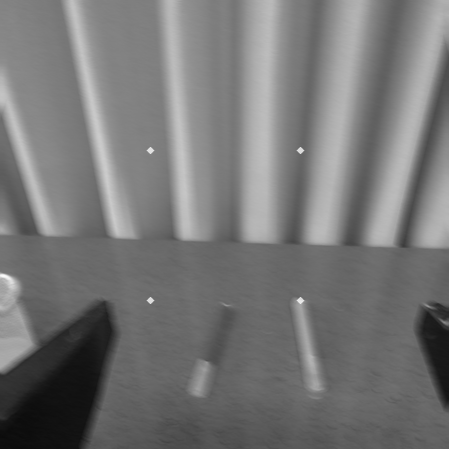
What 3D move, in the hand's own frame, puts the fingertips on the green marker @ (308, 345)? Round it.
Move the gripper 8 cm to the right, 26 cm down and 23 cm forward.
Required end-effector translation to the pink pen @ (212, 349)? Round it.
3 cm to the left, 26 cm down and 22 cm forward to get there.
